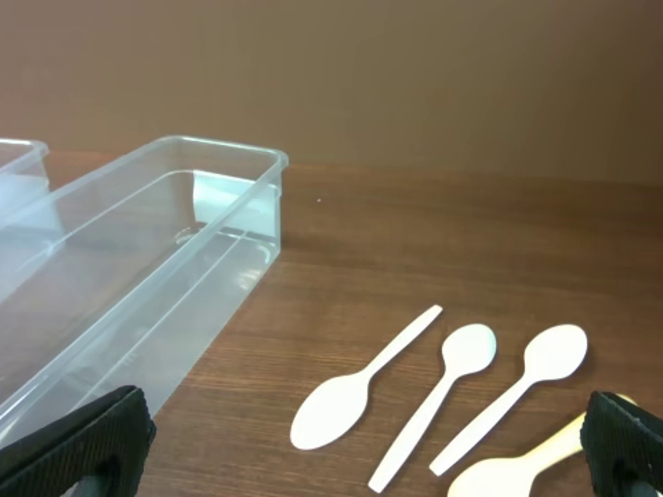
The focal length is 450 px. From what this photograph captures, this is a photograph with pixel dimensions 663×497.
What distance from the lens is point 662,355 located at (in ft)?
1.10

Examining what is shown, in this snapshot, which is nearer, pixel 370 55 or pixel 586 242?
pixel 586 242

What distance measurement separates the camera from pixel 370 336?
356mm

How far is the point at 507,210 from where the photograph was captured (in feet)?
1.74

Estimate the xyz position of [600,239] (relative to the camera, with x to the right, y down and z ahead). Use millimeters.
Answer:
(302, -10, 479)

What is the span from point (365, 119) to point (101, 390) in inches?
18.07

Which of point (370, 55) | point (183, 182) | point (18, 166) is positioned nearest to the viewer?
point (18, 166)

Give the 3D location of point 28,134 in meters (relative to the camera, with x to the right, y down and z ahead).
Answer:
(-0.422, -0.159, 0.655)

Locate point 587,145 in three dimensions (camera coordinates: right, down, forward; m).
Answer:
(0.348, -0.140, 0.580)

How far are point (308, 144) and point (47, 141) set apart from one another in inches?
14.55

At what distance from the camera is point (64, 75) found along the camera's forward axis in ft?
1.97

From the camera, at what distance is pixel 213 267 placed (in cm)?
33.3

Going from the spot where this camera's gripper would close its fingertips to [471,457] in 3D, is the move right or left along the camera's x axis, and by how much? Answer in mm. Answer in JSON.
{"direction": "right", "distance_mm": 79}

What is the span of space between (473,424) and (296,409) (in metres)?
0.12

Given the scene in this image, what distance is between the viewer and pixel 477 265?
1.434 feet

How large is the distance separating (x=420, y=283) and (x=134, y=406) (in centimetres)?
34.3

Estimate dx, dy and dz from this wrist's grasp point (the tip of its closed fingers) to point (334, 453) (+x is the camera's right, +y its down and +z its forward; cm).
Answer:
(-0.5, 9.1, 17.9)

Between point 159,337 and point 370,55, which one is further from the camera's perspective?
point 370,55

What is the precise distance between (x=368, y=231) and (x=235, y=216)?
18.9 centimetres

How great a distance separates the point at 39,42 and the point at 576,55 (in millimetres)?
663

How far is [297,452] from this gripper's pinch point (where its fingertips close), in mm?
203

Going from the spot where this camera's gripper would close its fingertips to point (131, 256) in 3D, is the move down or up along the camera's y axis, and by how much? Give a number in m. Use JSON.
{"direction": "up", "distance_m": 0.027}

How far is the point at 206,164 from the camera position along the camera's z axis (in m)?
0.44

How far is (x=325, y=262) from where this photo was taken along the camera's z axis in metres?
0.44

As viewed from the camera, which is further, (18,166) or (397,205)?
(397,205)

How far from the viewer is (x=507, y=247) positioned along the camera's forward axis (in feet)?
1.52

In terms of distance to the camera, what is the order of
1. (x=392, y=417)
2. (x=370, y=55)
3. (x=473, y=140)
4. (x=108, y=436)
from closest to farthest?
(x=108, y=436) < (x=392, y=417) < (x=370, y=55) < (x=473, y=140)
